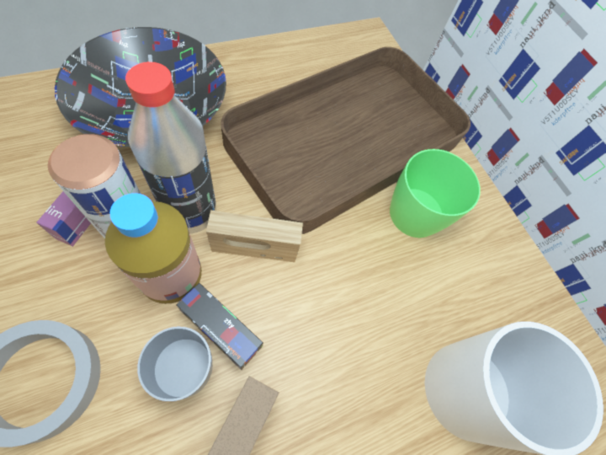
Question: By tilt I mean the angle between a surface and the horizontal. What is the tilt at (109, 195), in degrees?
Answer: 90

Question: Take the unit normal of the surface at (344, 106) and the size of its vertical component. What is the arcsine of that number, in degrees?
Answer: 90

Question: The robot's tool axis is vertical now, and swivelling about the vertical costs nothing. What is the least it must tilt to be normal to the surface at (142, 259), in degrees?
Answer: 55

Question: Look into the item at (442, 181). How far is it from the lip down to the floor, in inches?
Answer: 2.7

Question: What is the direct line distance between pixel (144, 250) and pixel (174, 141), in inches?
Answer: 3.5

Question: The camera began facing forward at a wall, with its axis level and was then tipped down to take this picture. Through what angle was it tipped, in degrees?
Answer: 63

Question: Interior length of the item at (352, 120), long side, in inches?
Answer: 11.7

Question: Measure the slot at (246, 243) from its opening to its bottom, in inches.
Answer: 0.2

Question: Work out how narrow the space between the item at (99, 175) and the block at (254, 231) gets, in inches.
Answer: 2.5

